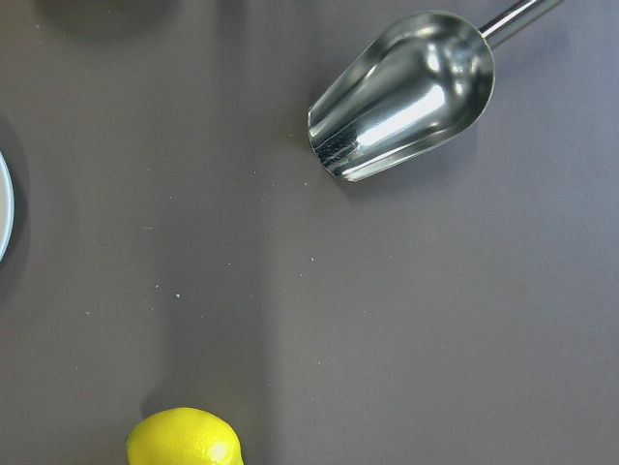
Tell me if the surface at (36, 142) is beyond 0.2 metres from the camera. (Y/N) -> Y
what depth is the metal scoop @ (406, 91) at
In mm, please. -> 343 millimetres
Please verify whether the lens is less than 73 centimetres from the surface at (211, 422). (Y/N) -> Y
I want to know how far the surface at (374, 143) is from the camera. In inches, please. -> 13.9 inches
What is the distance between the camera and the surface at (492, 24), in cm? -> 32.5 centimetres
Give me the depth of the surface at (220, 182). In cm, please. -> 37.9 centimetres
